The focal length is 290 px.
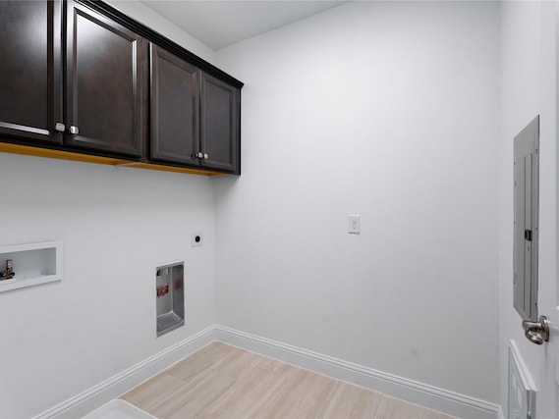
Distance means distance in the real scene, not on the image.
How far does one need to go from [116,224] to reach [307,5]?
6.52ft

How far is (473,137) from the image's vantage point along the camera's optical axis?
162 cm

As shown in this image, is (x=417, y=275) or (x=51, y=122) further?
(x=417, y=275)

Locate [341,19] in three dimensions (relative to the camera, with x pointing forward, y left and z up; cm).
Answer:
(200, -44, 134)

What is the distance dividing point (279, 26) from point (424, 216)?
5.92ft

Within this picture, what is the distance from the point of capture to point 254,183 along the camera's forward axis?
2.38 metres

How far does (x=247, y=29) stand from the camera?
2.29 m

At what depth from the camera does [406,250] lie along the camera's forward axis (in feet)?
5.89

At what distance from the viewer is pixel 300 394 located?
1855mm

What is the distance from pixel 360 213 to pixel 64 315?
1863mm

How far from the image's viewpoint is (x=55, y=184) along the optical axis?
1.56 m

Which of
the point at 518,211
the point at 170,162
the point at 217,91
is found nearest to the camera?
the point at 518,211

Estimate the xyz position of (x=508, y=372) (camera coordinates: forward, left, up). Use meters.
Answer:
(1.22, -0.99, -0.70)

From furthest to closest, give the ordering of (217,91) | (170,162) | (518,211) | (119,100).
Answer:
1. (217,91)
2. (170,162)
3. (119,100)
4. (518,211)

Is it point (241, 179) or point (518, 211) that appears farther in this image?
point (241, 179)

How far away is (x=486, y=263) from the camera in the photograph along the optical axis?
1.59 meters

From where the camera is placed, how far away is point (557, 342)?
2.02 ft

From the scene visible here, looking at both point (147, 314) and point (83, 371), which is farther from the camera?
point (147, 314)

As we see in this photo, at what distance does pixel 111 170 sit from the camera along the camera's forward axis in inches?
72.2

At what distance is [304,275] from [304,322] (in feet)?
1.19

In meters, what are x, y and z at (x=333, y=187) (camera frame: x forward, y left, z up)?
(2.03, -0.39, 0.15)

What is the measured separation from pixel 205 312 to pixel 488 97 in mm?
2558

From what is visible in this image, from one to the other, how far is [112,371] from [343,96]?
2.37 meters
